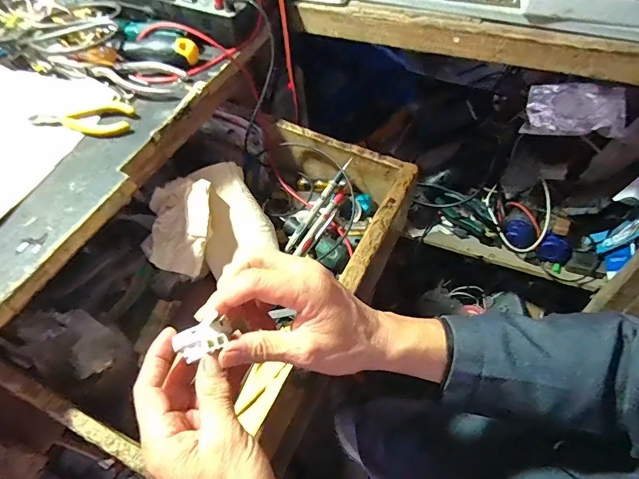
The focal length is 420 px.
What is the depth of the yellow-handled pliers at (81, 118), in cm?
40.4
